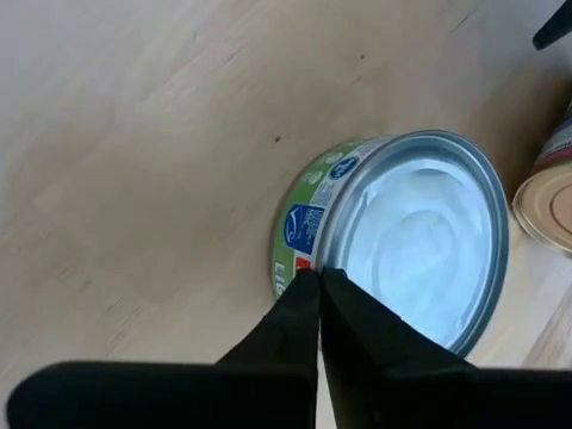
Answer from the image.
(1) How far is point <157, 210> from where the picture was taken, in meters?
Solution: Close to 0.111 m.
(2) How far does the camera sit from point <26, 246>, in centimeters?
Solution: Looks like 9.5 cm.
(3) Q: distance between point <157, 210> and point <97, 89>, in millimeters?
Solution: Around 36 mm.
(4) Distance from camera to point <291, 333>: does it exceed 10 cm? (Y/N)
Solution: N
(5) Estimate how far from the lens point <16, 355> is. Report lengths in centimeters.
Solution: The camera is 9.6 cm from point <16, 355>.
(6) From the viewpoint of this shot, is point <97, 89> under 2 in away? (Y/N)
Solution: N
